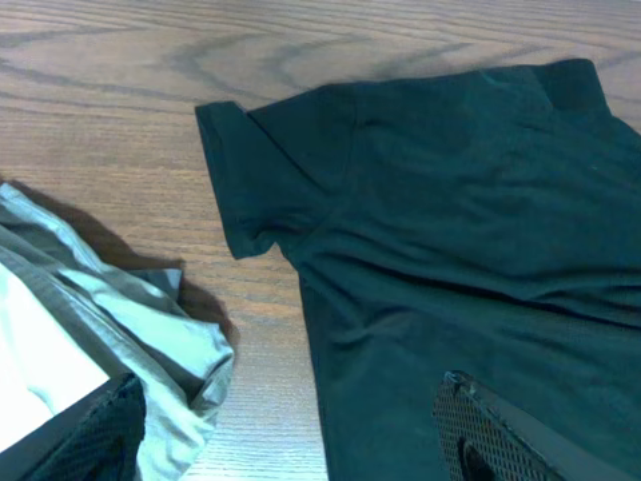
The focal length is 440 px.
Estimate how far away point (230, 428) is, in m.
0.36
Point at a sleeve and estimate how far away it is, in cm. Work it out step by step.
Position in the image: (278, 147)
Opposite edges: (274, 105), (295, 245)
Size in the image = √((295 - 274)² + (245 - 105)²) = 142 px
True size ≈ 13.9 cm
Distance = focal length · true size / size in the image = 440 · 13.9 / 142 = 43.1 cm
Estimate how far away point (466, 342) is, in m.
0.39
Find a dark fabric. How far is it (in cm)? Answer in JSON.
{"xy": [492, 229], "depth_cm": 41.0}
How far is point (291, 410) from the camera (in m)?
0.37
